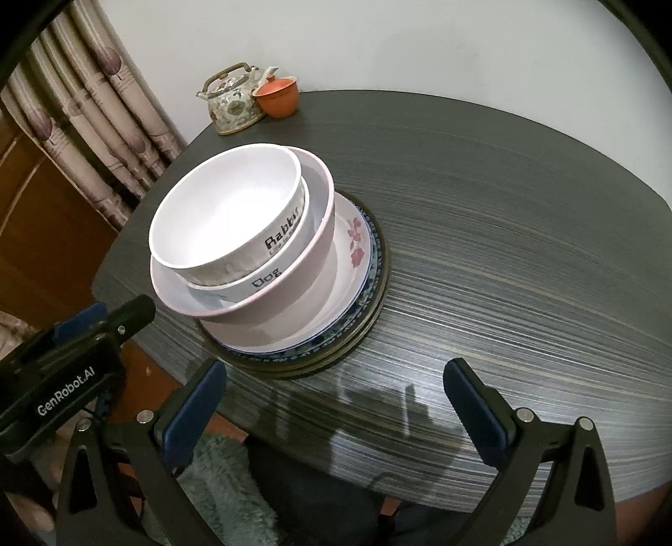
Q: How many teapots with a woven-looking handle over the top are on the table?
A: There is one teapot with a handle over the top.
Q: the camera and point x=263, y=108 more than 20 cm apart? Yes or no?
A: Yes
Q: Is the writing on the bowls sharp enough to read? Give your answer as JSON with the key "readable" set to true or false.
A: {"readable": true}
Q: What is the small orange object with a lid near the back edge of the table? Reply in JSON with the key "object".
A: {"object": "small lidded pot"}
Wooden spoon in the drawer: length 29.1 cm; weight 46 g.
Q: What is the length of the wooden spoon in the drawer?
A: The wooden spoon in the drawer is 29.1 cm long.
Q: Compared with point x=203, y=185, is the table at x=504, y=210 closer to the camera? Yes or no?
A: No
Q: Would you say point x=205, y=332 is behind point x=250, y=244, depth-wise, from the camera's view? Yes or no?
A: Yes
